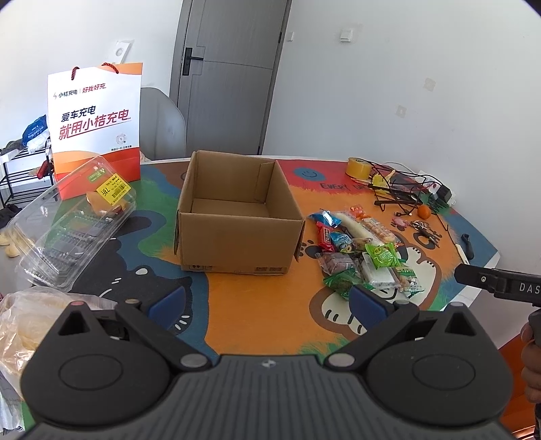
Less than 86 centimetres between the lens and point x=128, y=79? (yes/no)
yes
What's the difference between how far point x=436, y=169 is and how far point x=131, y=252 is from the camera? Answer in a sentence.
Along the depth axis, point x=436, y=169 lies beyond point x=131, y=252 by 49 centimetres.
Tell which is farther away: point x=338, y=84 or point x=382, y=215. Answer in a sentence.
Of the pair point x=338, y=84 and point x=382, y=215, the one farther out is point x=338, y=84.
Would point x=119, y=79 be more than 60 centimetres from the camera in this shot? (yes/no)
no
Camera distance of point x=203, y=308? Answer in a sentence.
Point x=203, y=308 has a depth from the camera of 29 centimetres.
